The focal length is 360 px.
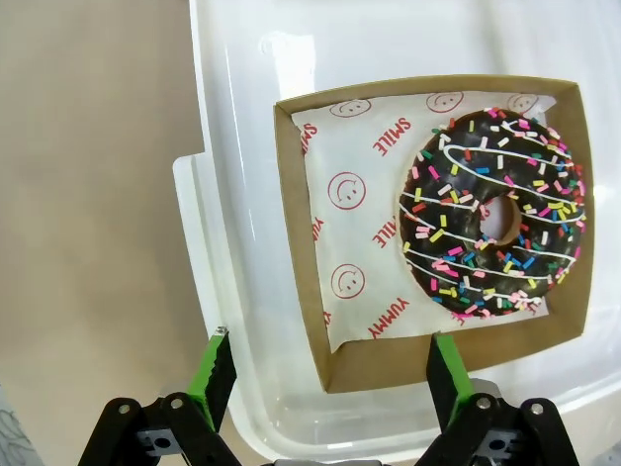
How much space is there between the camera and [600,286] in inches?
6.78

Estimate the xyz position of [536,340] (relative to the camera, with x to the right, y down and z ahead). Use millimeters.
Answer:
(118, 56, 155)

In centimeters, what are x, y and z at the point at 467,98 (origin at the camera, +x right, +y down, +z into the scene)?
(7.3, -6.3, 14.9)

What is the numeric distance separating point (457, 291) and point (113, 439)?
0.138 m

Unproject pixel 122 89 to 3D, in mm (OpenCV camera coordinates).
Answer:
(-105, -81, 171)

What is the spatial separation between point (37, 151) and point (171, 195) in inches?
4.23

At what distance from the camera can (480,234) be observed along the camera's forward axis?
0.448ft

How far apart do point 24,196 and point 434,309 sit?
0.263m

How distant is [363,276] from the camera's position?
17.1 cm

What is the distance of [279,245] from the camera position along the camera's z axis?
169 millimetres

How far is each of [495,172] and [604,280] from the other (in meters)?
0.134

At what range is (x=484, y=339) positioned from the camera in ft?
0.547

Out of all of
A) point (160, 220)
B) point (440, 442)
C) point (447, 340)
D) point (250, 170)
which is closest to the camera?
point (440, 442)

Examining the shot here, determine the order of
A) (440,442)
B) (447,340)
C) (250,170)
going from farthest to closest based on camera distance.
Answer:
(250,170) > (447,340) > (440,442)

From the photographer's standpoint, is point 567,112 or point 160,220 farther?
point 160,220

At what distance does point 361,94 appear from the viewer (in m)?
0.142

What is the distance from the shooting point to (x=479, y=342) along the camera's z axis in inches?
6.54

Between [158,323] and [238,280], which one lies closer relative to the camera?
[238,280]

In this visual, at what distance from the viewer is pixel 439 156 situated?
0.431 ft

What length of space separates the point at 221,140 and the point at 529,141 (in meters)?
0.133

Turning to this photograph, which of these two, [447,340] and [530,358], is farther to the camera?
[530,358]

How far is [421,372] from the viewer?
15.9 cm
